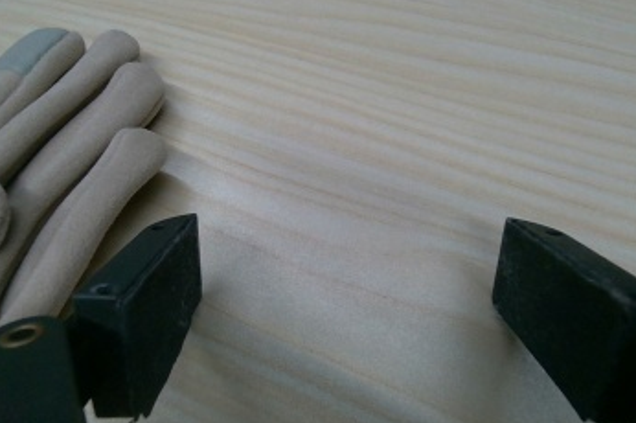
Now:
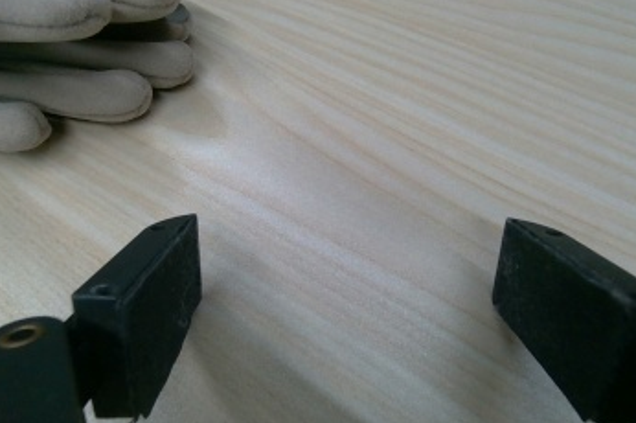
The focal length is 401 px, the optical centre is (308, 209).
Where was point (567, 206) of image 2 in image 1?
[321, 180]
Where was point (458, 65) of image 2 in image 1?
[231, 56]
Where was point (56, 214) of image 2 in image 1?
out of view
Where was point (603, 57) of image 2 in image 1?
[372, 31]
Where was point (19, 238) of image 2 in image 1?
out of view
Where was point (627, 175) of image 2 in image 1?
[382, 141]
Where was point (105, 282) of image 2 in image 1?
on the gripper
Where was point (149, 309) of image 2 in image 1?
on the gripper
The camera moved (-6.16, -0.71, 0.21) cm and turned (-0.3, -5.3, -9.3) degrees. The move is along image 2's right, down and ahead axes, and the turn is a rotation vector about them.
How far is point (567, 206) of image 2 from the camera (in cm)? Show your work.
Match in image 1: (321, 180)
Lens distortion: small
With the camera's turn undone = (321, 180) rotated by (0.3, 5.3, 9.3) degrees = (363, 183)
Disparity in x = 363 - 567 = -204 px
Pixels from centre = 363 - 308 = 55 px
Depth = (focal length · move right - pixels from centre · move ahead) / disparity = (401 · (-6.16) - 55 · 0.21) / (-204) = (-2470.16 - 11.55) / (-204) = -2481.71 / (-204) = 12.2 cm
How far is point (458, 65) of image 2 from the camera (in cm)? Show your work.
Match in image 1: (231, 56)
Lens distortion: small
With the camera's turn undone = (231, 56) rotated by (0.3, 5.3, 9.3) degrees = (294, 48)
Disparity in x = 294 - 458 = -164 px
Pixels from centre = 294 - 308 = -14 px
Depth = (focal length · move right - pixels from centre · move ahead) / disparity = (401 · (-6.16) - (-14) · 0.21) / (-164) = (-2470.16 - (-2.94)) / (-164) = -2467.22 / (-164) = 15.0 cm
